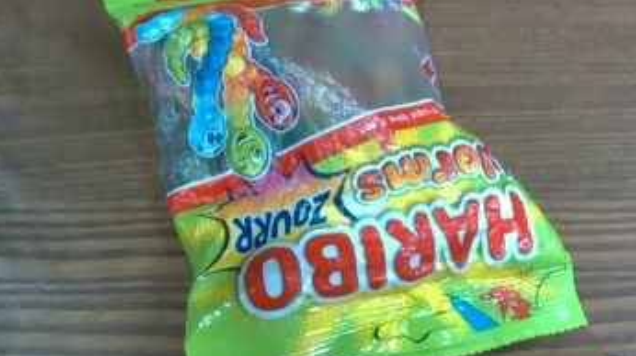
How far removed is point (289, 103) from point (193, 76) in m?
0.04

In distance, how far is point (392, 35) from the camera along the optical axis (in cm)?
23.8

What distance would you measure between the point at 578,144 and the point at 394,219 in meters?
0.12

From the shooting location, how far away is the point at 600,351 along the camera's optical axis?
223 mm

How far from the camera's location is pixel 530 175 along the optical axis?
0.839 feet

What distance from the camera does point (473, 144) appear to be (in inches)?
8.48

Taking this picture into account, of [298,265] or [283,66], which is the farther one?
[283,66]

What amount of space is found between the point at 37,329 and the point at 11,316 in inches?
0.40

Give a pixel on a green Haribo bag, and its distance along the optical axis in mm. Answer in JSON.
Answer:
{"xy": [322, 182], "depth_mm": 203}

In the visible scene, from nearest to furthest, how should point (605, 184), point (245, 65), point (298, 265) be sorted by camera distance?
1. point (298, 265)
2. point (245, 65)
3. point (605, 184)

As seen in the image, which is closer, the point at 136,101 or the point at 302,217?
the point at 302,217

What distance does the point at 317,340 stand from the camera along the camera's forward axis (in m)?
0.19

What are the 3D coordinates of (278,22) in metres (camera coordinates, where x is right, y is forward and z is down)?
(-0.015, 0.229, -0.059)

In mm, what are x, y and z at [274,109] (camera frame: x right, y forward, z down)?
(-16, 213, -25)

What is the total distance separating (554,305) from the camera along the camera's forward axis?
217mm

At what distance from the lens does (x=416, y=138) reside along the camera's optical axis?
0.21 meters

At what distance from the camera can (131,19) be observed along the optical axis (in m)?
0.23

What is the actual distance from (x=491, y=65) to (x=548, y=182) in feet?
0.21
